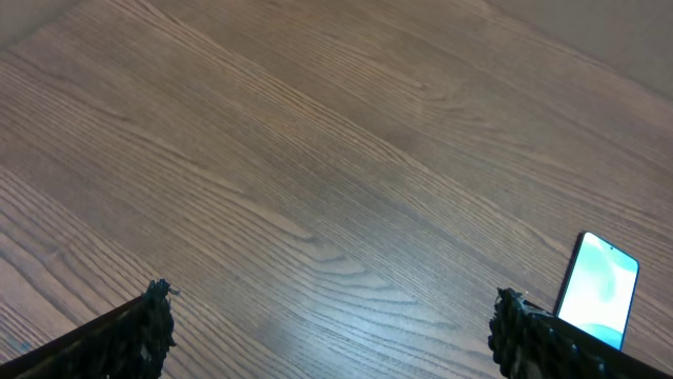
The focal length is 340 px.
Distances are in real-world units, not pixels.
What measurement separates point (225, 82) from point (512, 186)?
40.9 centimetres

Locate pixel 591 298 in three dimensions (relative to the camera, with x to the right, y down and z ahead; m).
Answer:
(0.298, 0.127, 0.397)

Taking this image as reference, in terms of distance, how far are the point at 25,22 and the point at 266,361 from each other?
53.6 cm

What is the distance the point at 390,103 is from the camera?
48.3 cm

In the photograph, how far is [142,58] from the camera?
0.456m

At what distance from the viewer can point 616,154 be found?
504 mm

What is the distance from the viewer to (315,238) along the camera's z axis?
38.7 centimetres

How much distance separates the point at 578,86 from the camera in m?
0.554

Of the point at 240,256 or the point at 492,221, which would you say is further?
the point at 492,221

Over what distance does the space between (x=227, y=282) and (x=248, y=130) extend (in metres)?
0.189

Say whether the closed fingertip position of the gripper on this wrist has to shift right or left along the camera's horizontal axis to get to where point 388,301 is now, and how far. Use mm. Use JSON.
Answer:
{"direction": "right", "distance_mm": 56}

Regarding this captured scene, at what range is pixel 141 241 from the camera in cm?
35.9

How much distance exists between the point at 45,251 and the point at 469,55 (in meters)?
0.616

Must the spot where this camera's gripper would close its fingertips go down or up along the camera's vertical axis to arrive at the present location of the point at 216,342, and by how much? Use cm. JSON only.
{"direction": "down", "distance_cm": 11.4}

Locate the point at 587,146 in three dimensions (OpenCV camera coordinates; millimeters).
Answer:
(371, -65, 502)

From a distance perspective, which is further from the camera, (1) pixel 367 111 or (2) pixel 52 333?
(1) pixel 367 111

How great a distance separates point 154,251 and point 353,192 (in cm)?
23.0

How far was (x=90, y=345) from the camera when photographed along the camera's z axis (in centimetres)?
6.6

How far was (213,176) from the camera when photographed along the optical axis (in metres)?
0.401

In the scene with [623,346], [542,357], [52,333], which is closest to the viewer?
[542,357]

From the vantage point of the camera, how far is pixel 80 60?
44.1cm

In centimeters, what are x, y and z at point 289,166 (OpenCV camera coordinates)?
(-5.8, -2.9, 42.0)

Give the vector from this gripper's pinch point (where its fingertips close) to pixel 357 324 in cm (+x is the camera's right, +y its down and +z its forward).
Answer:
(2.1, 10.6, 26.0)

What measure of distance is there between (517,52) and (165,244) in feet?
1.975

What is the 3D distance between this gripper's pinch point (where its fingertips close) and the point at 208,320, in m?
0.290

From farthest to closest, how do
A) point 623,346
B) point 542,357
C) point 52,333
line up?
point 623,346, point 52,333, point 542,357

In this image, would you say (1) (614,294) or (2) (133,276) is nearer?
(2) (133,276)
